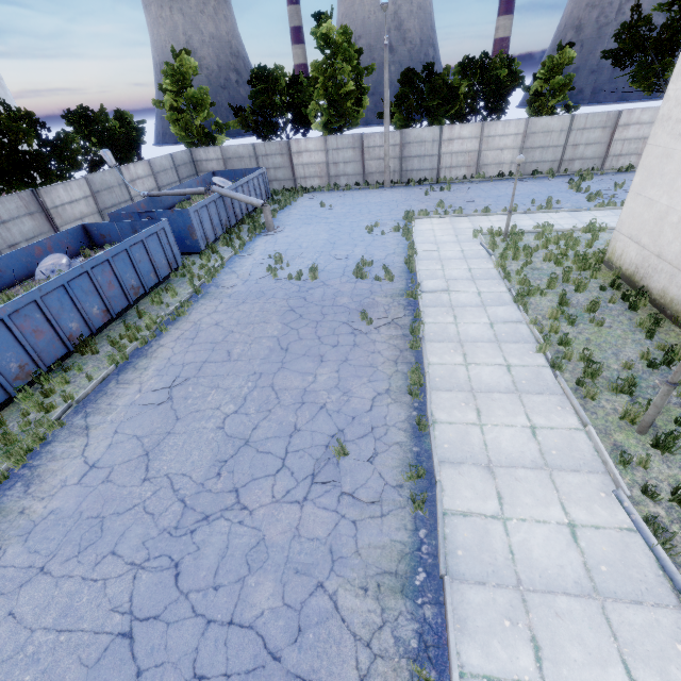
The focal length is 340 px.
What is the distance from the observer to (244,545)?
5648 mm

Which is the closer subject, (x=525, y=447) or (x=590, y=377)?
(x=525, y=447)

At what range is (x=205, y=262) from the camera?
16.5m

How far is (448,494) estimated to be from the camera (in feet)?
19.6

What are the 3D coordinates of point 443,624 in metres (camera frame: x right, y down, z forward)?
(1.38, 3.82, 4.59)

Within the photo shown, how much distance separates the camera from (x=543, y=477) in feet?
20.2

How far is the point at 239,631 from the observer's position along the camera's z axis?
4719 millimetres

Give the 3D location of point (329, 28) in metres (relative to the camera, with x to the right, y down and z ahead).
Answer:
(-0.78, -21.91, 23.89)

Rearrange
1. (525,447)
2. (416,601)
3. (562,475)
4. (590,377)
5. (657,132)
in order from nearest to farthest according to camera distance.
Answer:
(416,601)
(562,475)
(525,447)
(590,377)
(657,132)

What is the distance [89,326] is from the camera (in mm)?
11273

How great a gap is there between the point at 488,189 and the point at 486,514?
23375 millimetres

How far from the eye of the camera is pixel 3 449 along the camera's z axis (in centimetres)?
707

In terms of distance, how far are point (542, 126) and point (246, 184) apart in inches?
826

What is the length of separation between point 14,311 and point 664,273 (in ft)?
59.3

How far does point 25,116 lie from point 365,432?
2338cm

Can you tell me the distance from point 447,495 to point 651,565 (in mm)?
2879

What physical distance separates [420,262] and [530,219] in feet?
25.4

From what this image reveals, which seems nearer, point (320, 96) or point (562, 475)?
point (562, 475)

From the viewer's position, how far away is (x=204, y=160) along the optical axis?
28531mm

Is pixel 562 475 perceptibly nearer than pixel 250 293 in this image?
Yes

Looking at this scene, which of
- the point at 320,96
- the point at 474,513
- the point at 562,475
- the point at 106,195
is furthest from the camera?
the point at 320,96

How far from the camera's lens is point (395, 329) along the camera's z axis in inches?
412

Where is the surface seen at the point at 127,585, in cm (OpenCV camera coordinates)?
(-333, 382, 531)
